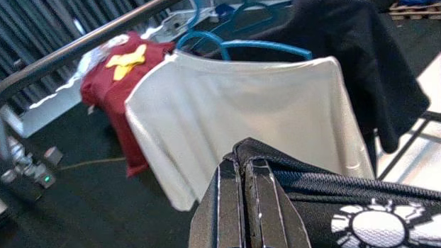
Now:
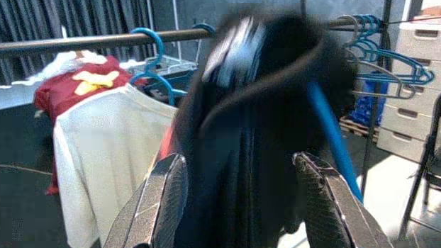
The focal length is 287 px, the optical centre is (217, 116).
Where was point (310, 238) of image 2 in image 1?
on the gripper
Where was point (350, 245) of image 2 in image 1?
on the gripper
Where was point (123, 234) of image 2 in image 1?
on the gripper
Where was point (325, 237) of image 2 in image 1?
on the gripper
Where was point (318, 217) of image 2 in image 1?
on the gripper
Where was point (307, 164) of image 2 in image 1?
on the gripper
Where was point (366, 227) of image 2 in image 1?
on the gripper
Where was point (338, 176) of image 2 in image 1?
on the gripper
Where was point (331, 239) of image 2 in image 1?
on the gripper
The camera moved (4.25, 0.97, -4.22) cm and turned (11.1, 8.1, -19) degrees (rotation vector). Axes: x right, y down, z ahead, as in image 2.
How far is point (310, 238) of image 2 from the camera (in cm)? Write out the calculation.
In image 1: it moves with the camera, so can't triangulate
Estimated depth ≈ 8.2 cm
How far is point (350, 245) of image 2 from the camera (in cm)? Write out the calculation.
In image 1: it moves with the camera, so can't triangulate
Estimated depth ≈ 7.0 cm
